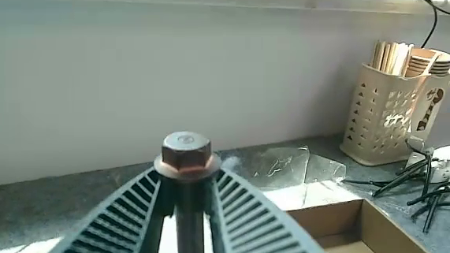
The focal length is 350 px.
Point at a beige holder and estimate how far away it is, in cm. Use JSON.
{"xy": [395, 108], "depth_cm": 56.9}
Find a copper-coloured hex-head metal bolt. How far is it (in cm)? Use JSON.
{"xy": [187, 160], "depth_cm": 10.9}
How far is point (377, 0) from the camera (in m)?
0.57
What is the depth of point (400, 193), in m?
0.53
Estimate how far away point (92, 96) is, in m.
0.48
